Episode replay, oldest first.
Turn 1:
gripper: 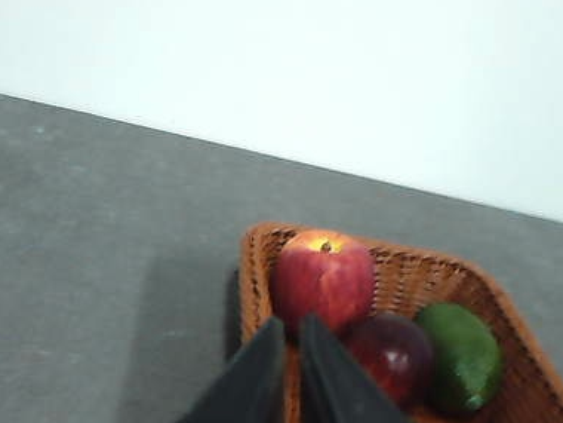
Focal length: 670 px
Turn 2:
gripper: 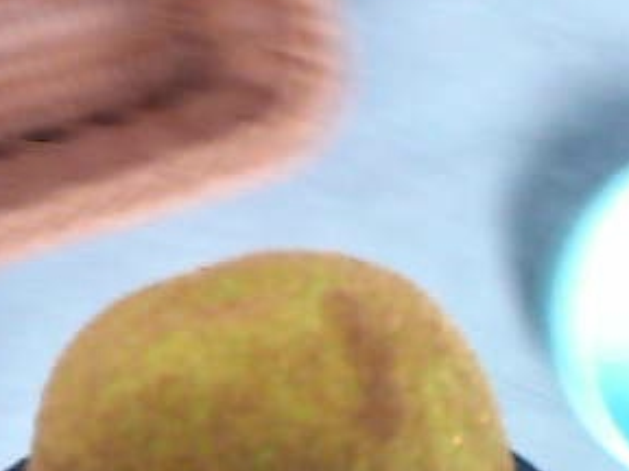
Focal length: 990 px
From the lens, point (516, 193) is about 37.7 centimetres away.
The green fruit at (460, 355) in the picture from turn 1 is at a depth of 41.8 centimetres.
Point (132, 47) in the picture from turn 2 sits 33.7 centimetres from the camera.
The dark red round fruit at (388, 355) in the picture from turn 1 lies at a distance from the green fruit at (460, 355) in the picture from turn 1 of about 6.0 centimetres.
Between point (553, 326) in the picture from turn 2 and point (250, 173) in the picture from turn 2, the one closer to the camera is point (250, 173) in the picture from turn 2.
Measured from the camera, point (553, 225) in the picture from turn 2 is 38.0 centimetres away.
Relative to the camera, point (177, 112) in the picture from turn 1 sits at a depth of 75.5 centimetres.
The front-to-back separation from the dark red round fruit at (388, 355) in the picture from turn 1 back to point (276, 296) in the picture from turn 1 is 6.9 centimetres.
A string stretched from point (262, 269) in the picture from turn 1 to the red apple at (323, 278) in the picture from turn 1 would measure 4.1 centimetres.
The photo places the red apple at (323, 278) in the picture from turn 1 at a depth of 43.1 centimetres.
